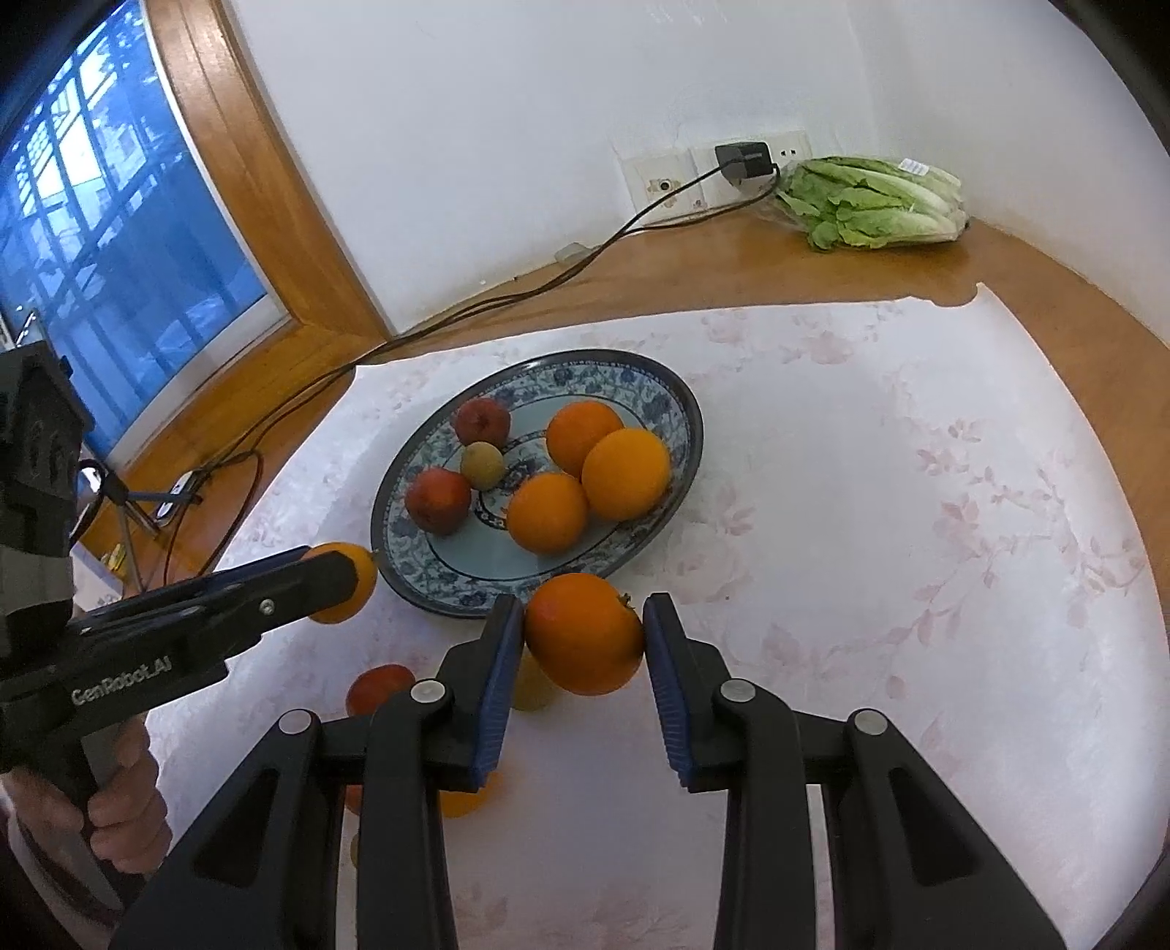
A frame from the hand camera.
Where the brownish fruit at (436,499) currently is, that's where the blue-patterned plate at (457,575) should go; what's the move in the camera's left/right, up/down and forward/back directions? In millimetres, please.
left by 10; up by 34; forward by 3
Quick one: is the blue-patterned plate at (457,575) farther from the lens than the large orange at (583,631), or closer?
farther
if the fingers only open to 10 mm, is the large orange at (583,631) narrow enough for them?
nope
